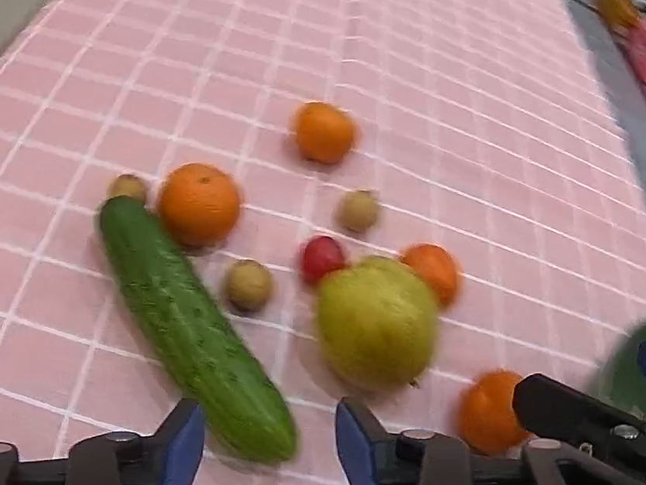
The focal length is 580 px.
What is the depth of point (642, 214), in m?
0.481
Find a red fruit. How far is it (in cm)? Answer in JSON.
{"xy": [320, 255], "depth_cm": 31.6}
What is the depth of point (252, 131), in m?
0.385
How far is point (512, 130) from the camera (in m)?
0.482
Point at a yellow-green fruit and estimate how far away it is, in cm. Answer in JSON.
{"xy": [375, 311], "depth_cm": 26.3}
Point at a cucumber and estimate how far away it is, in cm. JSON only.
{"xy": [191, 336], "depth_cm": 25.4}
